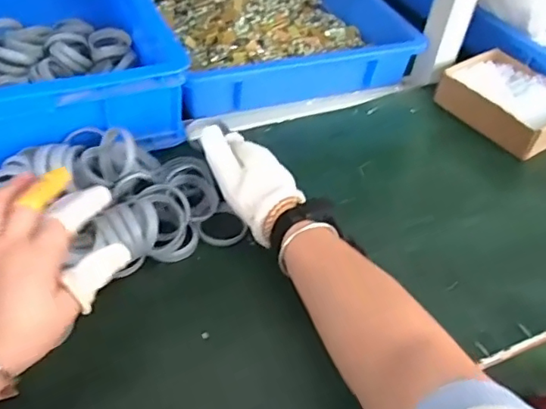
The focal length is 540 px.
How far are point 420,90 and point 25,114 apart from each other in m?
0.563

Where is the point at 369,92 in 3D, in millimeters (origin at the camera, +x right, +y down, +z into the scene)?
(147, -169, 814)

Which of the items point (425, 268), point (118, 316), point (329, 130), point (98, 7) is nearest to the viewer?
point (118, 316)

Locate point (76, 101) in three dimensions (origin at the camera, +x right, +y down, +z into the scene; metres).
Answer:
(-0.217, -0.114, 0.590)

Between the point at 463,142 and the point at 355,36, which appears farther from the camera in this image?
the point at 355,36

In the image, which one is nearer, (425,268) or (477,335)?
(477,335)

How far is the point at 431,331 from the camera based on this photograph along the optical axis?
40.7 cm

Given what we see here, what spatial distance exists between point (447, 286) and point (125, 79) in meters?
0.434

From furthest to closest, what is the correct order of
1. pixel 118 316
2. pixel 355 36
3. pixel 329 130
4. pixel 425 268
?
pixel 355 36, pixel 329 130, pixel 425 268, pixel 118 316

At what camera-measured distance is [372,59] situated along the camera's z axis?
77.0cm

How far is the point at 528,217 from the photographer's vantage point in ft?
2.216

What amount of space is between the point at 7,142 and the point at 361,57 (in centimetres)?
48.0

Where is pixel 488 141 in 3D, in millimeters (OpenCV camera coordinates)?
(306, -90, 763)

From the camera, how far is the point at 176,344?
54.0 centimetres

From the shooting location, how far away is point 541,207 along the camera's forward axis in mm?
689

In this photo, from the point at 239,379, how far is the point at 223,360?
0.024 m

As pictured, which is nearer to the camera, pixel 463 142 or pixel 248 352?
pixel 248 352

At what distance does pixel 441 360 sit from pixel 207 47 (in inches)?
23.66

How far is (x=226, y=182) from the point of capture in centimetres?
55.9

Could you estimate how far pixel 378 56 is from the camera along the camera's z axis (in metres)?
0.768

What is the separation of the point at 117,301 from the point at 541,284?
45.5cm

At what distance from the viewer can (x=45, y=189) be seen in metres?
0.409

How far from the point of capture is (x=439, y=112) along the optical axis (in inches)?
31.45
